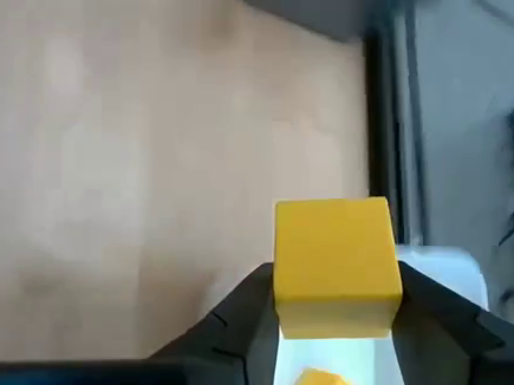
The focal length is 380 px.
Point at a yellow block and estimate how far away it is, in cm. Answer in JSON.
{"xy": [336, 284], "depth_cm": 8.7}
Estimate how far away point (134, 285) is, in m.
0.186
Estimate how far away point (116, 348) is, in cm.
17.8
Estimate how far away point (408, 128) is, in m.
0.294
